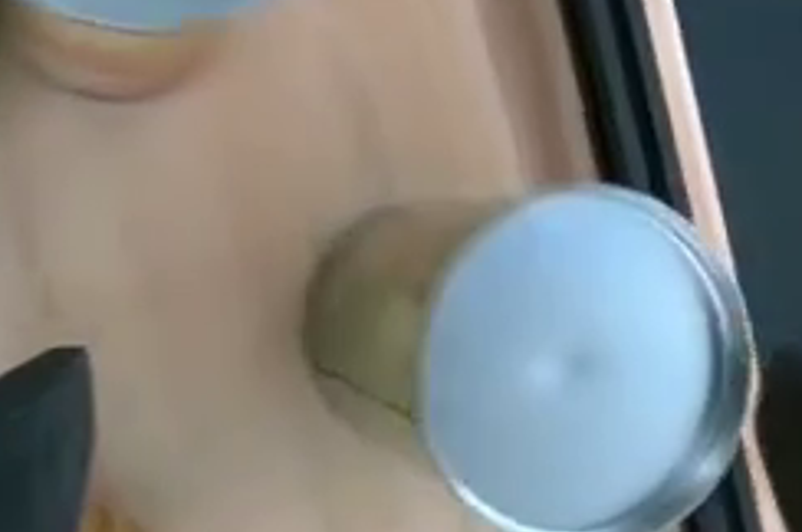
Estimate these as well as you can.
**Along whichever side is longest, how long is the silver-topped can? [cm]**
Maybe 9.3 centimeters.

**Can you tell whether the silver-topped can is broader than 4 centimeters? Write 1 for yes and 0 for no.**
1

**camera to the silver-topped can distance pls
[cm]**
Approximately 19.9 centimeters.

